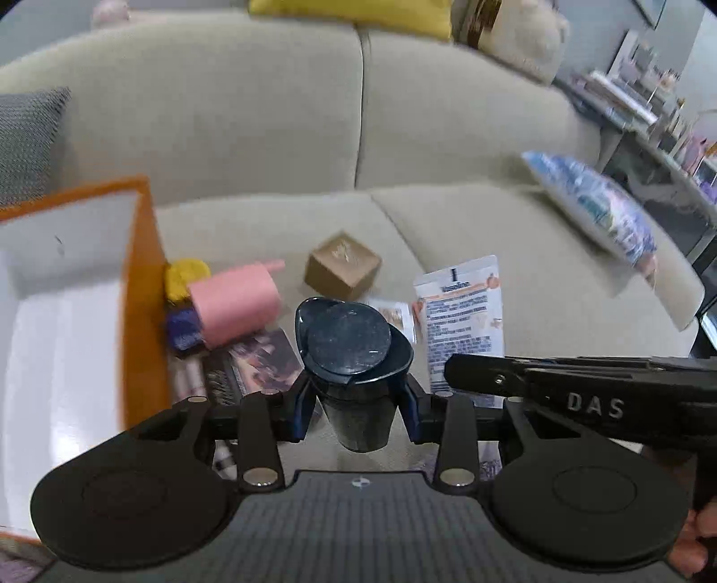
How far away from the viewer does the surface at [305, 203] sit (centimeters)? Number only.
48

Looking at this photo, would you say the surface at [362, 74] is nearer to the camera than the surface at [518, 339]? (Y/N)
N

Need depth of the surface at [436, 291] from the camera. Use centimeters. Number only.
20

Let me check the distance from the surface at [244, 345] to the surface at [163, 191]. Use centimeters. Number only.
30

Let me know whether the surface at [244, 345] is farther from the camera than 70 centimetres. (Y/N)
N

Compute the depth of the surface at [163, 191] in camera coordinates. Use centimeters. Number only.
40

